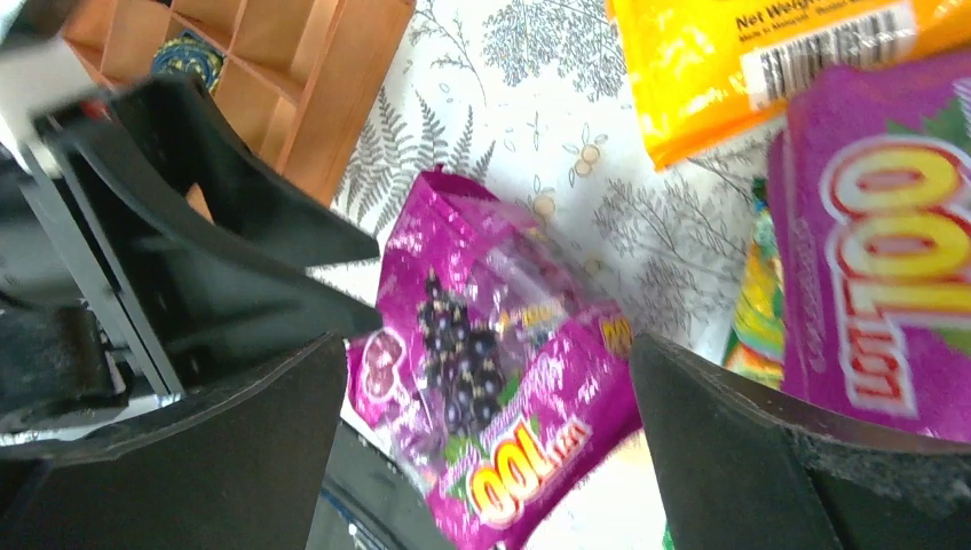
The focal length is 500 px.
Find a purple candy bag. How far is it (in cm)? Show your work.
Location: (490, 380)
Opposite edges: (383, 270), (585, 473)
Size in the image = sqrt((585 - 383)^2 + (473 - 270)^2) = 286 px
Actual size: about 13.6 cm
Distance = focal length * actual size / size in the image = 500 * 13.6 / 286 = 23.8 cm
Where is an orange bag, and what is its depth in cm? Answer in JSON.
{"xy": [723, 54], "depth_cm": 17.1}
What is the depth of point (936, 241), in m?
0.116
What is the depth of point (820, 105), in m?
0.144
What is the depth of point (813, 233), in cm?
13.9
